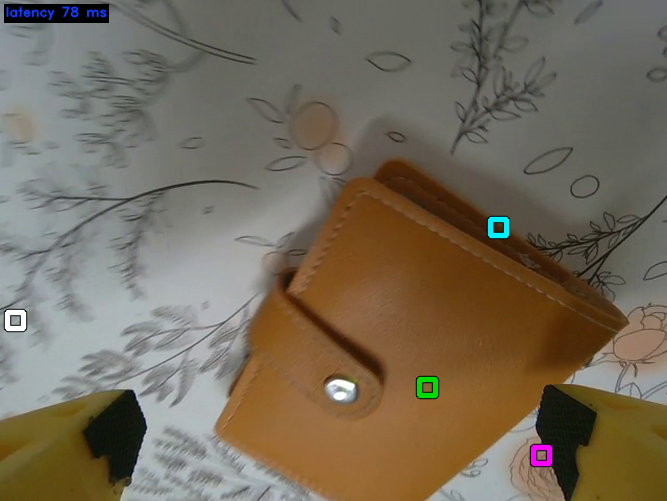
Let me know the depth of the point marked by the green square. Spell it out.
Eleven centimetres.
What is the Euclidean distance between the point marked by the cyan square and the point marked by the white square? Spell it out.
Eighteen centimetres.
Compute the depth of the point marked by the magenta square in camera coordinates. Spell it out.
Thirteen centimetres.
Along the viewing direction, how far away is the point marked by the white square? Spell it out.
Sixteen centimetres.
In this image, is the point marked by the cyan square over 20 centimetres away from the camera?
No.
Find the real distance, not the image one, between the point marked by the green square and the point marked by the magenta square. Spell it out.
Six centimetres.
